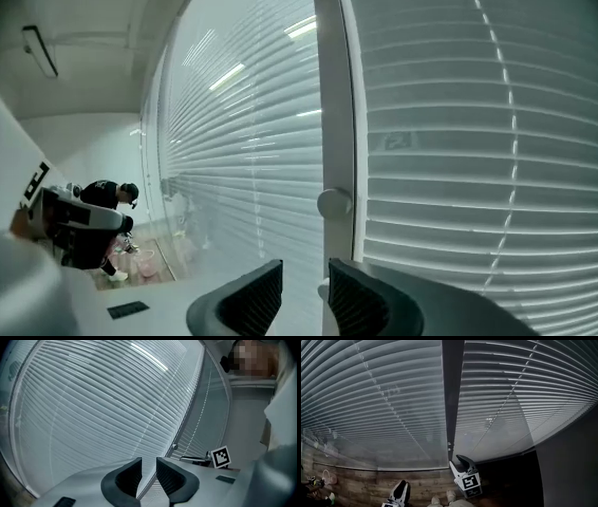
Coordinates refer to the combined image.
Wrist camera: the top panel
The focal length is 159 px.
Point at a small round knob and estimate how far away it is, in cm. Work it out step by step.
Position in the image: (331, 204)
Endpoints: (317, 204), (352, 204)
Size in pixels = 352 − 317 = 35 px
True size ≈ 3.4 cm
Distance = focal length × true size / size in pixels = 159 × 3.4 / 35 = 15.4 cm
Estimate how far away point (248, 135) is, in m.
0.27
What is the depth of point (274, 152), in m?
0.23
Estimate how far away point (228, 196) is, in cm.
33.2
